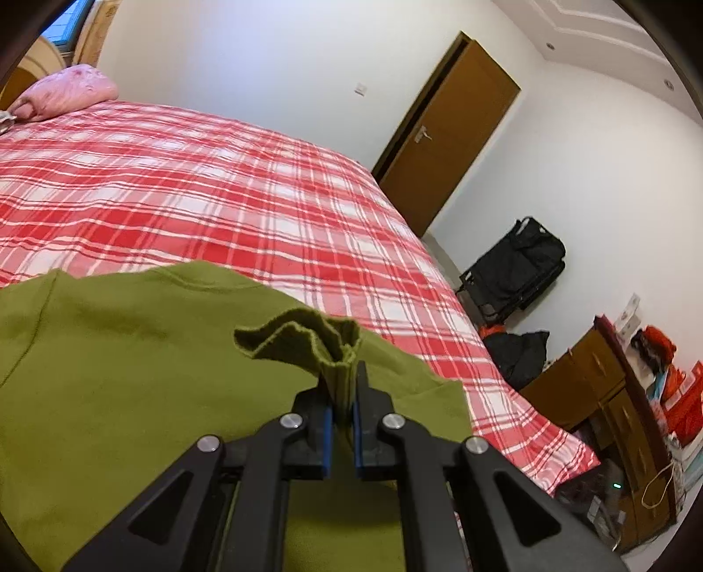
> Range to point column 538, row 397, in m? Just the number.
0.966
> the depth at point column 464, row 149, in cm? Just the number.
207.2
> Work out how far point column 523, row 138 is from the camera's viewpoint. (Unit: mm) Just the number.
1734
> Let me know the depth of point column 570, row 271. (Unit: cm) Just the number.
135.1
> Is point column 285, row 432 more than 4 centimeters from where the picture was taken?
Yes
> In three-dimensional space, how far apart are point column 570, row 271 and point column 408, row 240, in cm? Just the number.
153.9
